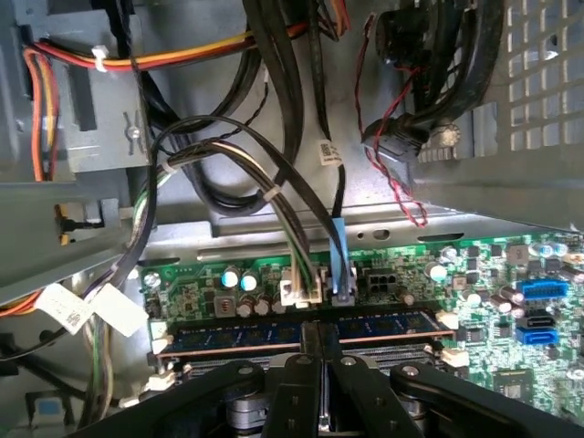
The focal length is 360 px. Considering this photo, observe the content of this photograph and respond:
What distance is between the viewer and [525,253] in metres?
0.18

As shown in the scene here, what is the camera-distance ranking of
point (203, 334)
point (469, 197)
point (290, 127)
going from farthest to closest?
point (203, 334), point (290, 127), point (469, 197)

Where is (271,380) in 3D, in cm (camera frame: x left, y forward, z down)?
(0.6, 10.9, 4.8)

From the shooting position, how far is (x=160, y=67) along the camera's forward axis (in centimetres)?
13.0

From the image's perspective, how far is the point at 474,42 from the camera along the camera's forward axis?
0.313 ft

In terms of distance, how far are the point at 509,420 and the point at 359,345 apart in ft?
0.33

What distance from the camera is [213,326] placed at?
18.8 centimetres

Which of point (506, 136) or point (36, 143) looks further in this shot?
point (36, 143)

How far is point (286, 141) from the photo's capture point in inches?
6.23

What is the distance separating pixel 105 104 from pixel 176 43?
0.238 feet

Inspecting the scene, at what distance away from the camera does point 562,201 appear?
82 millimetres

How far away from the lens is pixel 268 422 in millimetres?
79

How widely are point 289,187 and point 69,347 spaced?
15.8 cm

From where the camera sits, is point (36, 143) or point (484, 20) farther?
point (36, 143)

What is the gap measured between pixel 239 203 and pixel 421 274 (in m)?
0.10

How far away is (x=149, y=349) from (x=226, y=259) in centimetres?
7.2

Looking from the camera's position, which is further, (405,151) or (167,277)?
(167,277)

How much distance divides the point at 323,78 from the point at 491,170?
107mm

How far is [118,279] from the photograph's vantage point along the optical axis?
0.547 feet

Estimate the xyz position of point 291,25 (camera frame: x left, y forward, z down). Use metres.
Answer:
(0.001, 0.172, -0.095)

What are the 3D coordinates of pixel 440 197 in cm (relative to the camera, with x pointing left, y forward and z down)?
(-6.4, 15.6, -1.1)

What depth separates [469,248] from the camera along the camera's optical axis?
18.7 cm

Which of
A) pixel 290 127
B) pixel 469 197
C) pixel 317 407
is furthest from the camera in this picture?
pixel 290 127
